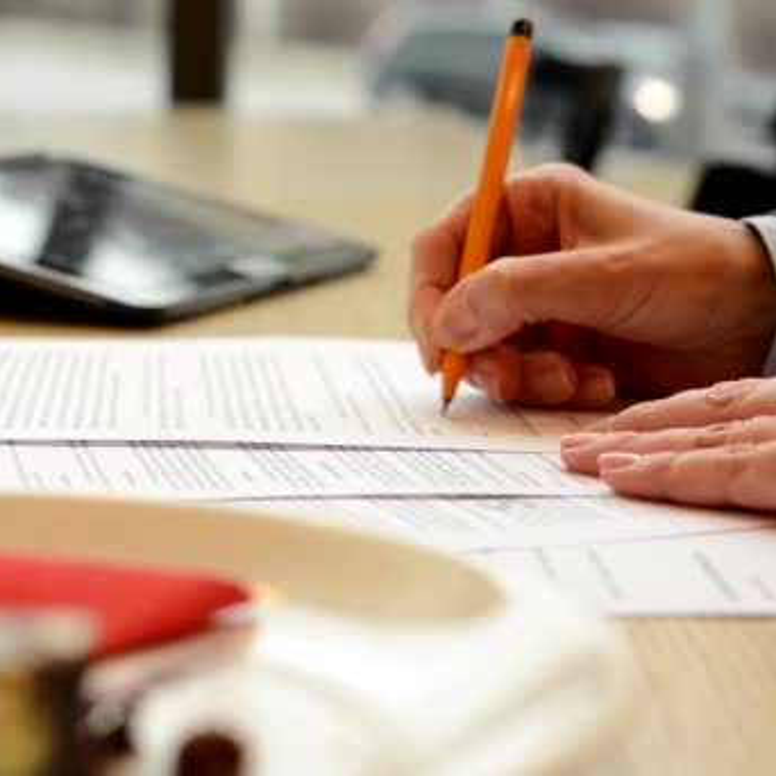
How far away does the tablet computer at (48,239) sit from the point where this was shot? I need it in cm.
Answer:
112.9 cm from the camera.
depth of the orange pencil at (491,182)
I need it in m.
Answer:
The depth is 0.987 m.
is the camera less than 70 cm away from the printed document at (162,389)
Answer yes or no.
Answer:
no
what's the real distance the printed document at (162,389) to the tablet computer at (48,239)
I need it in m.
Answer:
roughly 0.198 m
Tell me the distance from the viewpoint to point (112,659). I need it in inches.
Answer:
23.4 in, roughly.
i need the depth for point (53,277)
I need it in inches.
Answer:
Approximately 42.2 in.
